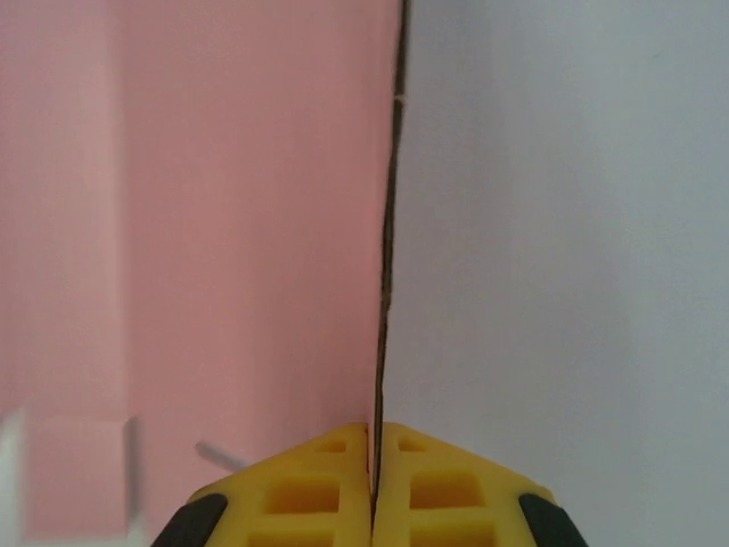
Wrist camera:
1. How far away from the viewer does point (645, 143) sit (inches)?
9.2
2. Relative to the camera, is point (33, 388) nearer than point (601, 484)? Reply YES or NO.
YES
3. How far apart are point (409, 299) and point (573, 227) in real space, point to point (inches)?
3.8
